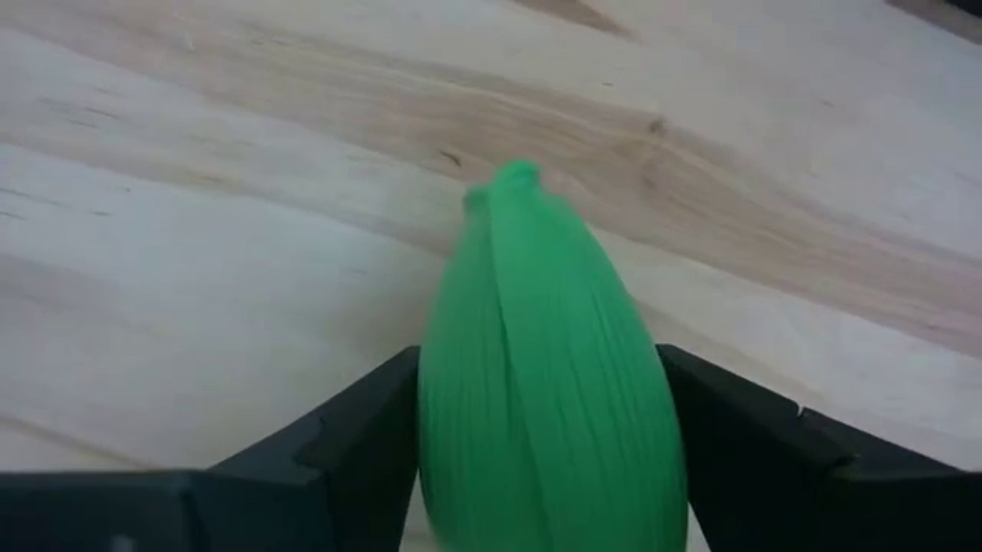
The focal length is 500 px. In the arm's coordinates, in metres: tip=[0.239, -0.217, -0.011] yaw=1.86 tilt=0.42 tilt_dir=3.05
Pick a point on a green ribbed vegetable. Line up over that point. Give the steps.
Green ribbed vegetable: at (547, 414)
Where the gripper would land: (541, 364)
Error right in the image ≈ -0.008 m
Error up in the image ≈ -0.003 m
Image right, in the arm's axes = (cos(yaw), sin(yaw)) = (cos(1.86), sin(1.86)) = (-0.285, 0.958)
Image up, in the arm's axes = (-sin(yaw), cos(yaw)) = (-0.958, -0.285)
Move = error right * image right + error up * image up = -0.008 * (-0.285, 0.958) + (-0.003) * (-0.958, -0.285) = (0.005, -0.007) m
New position = tip + move = (0.239, -0.217) + (0.005, -0.007) = (0.244, -0.224) m
Distance to move = sqrt(0.005^2 + (-0.007)^2) = 0.009 m
Lined up already (within 0.02 m)? 0.009 < 0.02, so yes
